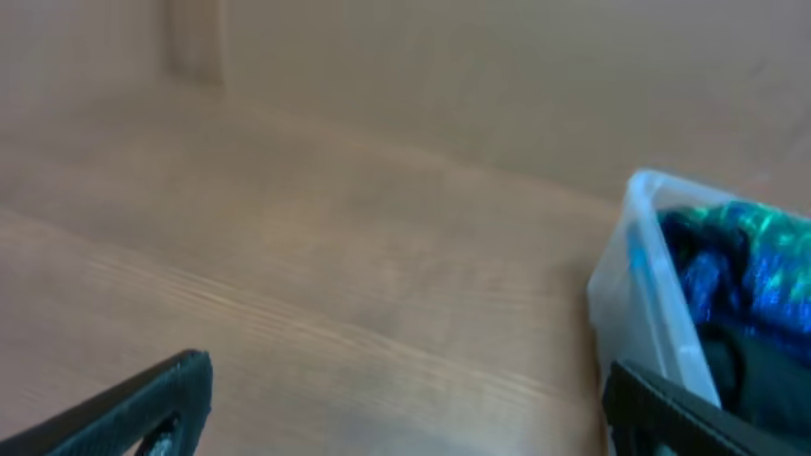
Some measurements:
Question: How far is the fingertip position from the sparkly blue garment at pixel (x=739, y=245)? In inches, please.
Answer: 12.5

Question: Is the container at pixel (x=643, y=324) to the gripper's left or to its right?
Answer: right

Question: Question for the scene: gripper goes 10 inches ahead in its facing direction — is the container at pixel (x=643, y=324) still beyond it? (yes/no)
Answer: no

